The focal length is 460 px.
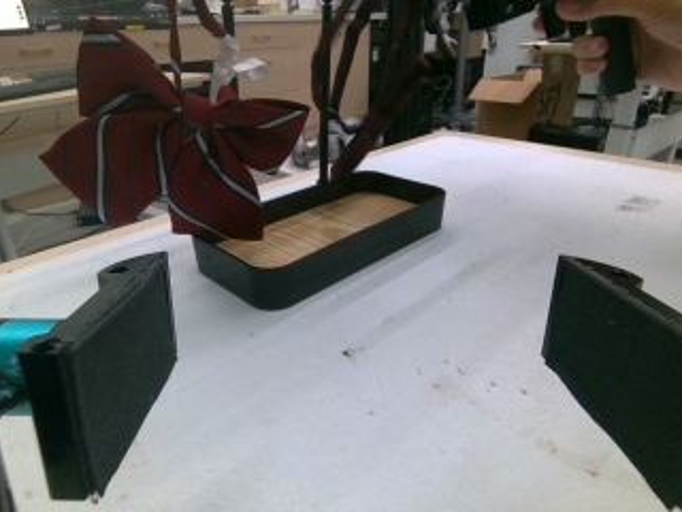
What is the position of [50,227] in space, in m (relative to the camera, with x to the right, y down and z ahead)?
(-1.315, -0.130, 2.005)

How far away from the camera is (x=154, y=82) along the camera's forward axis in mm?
247

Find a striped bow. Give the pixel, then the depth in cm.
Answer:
[171, 150], 27.0 cm

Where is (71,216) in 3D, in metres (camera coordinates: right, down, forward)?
(-1.283, -0.188, 2.119)

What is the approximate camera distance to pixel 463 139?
689mm

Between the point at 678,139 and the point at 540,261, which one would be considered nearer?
the point at 540,261

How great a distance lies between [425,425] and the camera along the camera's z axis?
20.8 centimetres

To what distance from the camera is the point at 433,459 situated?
0.631 feet

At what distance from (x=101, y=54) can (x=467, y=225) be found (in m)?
0.303

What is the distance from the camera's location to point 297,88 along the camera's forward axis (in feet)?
10.068

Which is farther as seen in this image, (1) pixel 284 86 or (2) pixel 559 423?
(1) pixel 284 86

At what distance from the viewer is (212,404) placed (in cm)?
21.7

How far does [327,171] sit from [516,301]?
0.203 meters

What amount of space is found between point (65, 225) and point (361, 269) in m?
2.132

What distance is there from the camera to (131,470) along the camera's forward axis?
18.4 cm

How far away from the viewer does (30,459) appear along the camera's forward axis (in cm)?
18.7

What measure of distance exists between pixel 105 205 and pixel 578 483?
0.916 feet

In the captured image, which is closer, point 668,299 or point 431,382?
point 431,382
